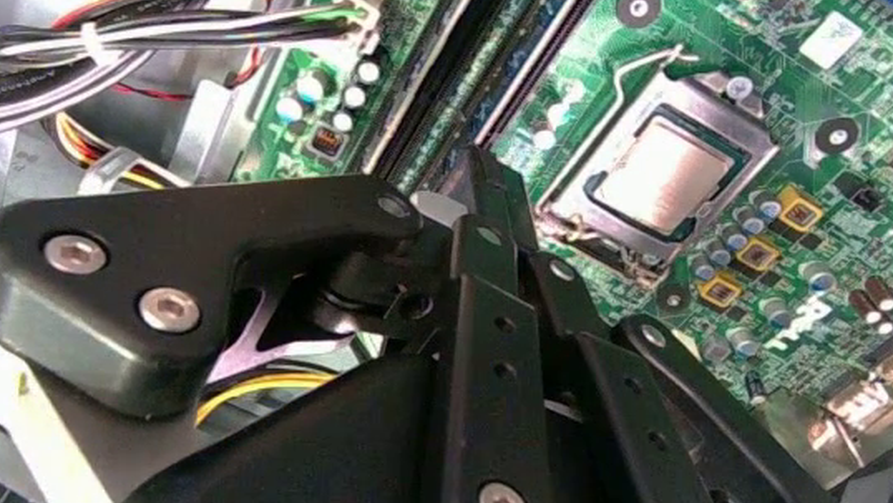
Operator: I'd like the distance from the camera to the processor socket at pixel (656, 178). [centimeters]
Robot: 20.3 centimeters
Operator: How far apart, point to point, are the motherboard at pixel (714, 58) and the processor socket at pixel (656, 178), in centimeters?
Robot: 3.8 centimeters
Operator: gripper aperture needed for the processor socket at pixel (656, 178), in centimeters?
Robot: 6.6 centimeters
